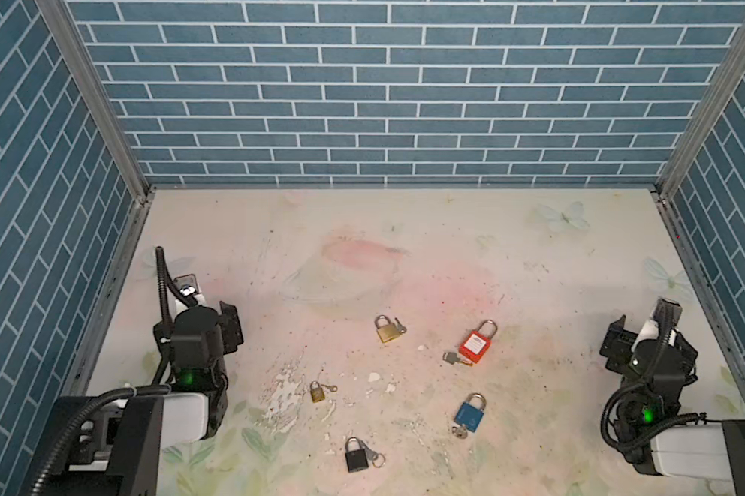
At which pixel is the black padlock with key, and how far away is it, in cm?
(358, 457), 85.5 cm
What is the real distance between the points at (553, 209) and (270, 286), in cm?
62.8
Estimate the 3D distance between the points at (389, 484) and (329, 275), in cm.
40.4
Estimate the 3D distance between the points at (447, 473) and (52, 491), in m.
0.56
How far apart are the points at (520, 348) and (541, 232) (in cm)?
29.0
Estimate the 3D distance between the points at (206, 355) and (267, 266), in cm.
38.9
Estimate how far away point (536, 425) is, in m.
0.90
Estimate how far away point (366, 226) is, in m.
1.17
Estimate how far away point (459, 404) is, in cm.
91.2
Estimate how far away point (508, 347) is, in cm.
98.2
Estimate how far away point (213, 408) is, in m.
0.70
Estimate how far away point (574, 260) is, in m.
1.12
